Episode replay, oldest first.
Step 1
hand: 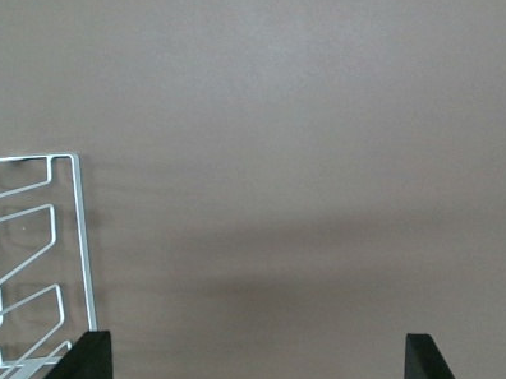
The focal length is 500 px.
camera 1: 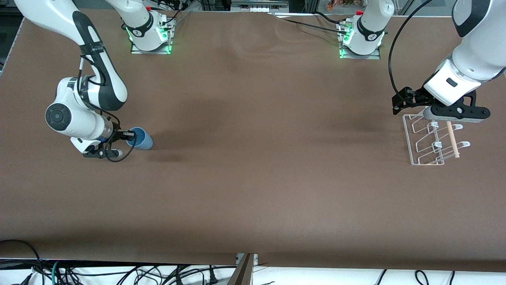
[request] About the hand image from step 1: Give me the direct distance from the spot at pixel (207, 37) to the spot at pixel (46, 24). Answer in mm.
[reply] 171 millimetres.
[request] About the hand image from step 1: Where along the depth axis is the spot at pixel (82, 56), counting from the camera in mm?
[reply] 530 millimetres.
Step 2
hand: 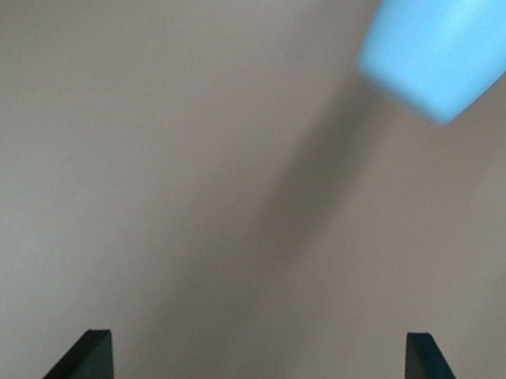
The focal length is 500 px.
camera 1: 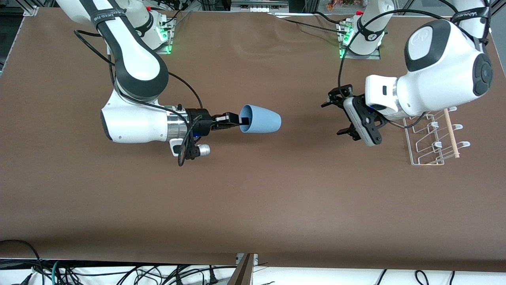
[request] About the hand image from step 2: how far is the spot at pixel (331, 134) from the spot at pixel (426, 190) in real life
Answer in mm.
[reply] 154 millimetres.
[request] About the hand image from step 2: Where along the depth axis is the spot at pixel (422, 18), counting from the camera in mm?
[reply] 230 millimetres.
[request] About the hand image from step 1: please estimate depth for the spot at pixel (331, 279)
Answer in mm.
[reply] 546 millimetres.
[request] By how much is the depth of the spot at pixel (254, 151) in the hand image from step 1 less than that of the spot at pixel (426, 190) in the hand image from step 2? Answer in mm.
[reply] 114 millimetres.
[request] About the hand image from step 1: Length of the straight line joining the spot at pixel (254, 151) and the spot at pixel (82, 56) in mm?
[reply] 208 millimetres.
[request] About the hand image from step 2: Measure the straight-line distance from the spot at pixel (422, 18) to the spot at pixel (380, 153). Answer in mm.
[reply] 409 millimetres.
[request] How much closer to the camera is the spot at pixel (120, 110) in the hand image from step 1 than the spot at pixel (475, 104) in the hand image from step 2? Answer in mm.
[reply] 170 millimetres.
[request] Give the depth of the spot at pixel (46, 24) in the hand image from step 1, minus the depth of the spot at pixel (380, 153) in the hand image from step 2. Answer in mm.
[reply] -101 millimetres.
